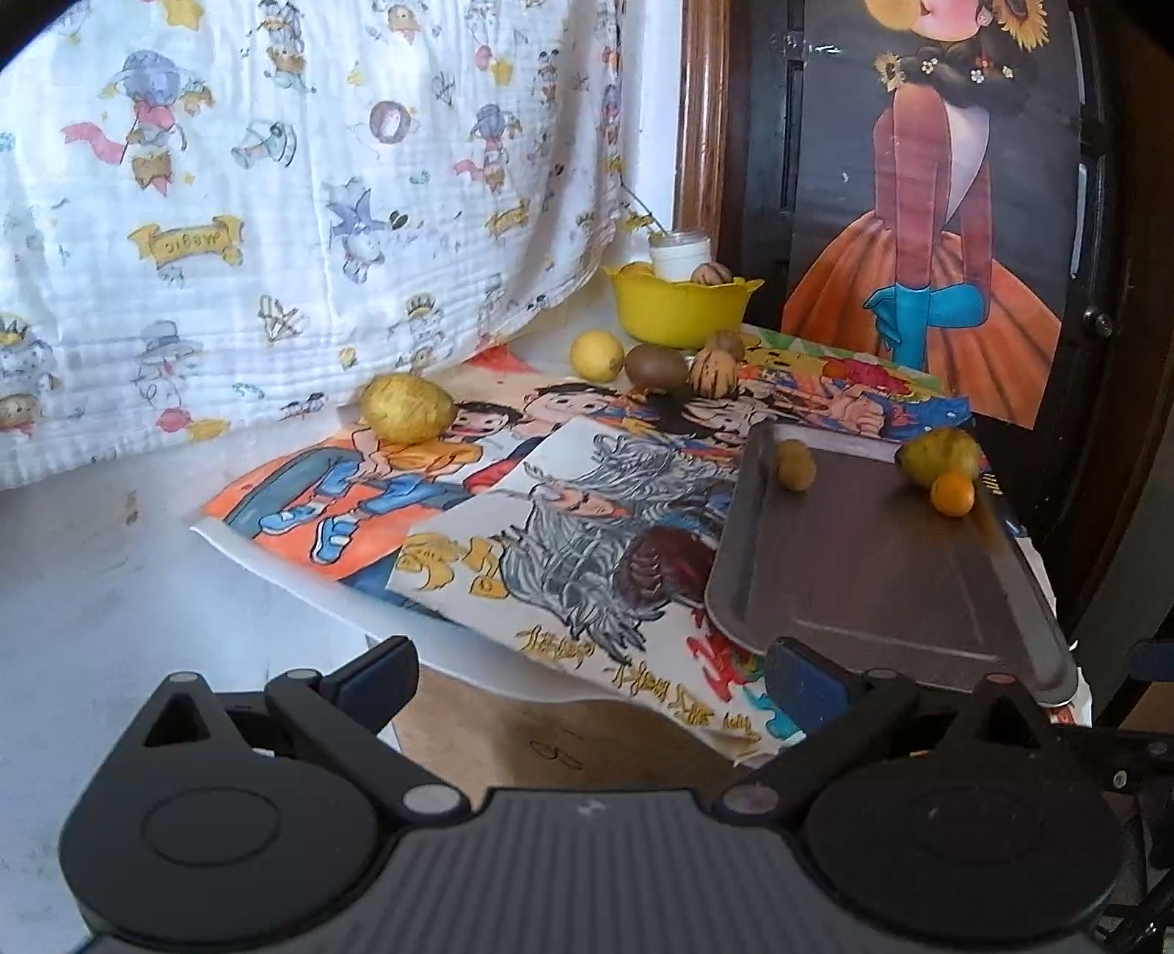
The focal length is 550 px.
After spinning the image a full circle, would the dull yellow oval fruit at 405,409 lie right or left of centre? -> left
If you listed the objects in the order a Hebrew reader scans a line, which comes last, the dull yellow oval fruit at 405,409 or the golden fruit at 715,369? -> the dull yellow oval fruit
